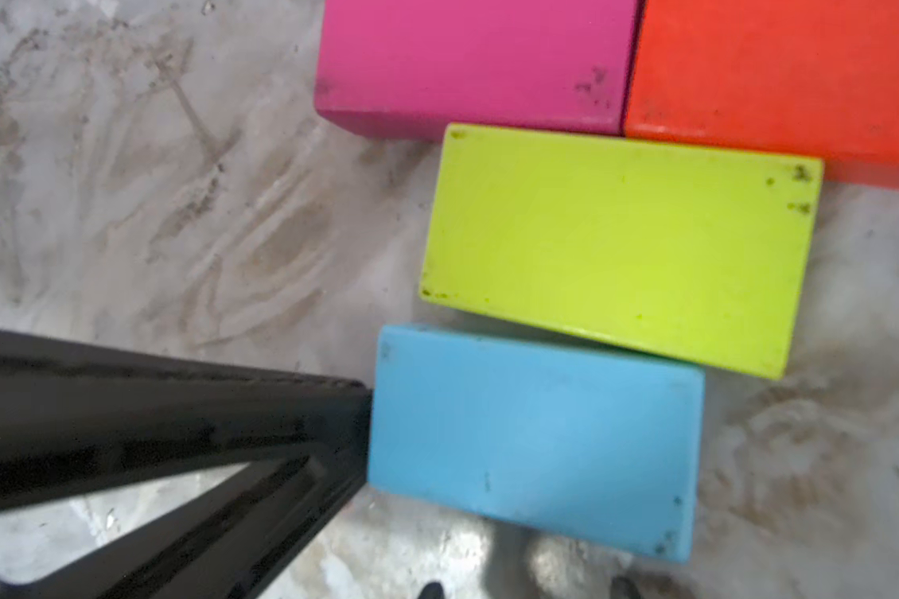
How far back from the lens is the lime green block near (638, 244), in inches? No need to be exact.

3 inches

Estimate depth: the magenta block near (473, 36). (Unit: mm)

91 millimetres

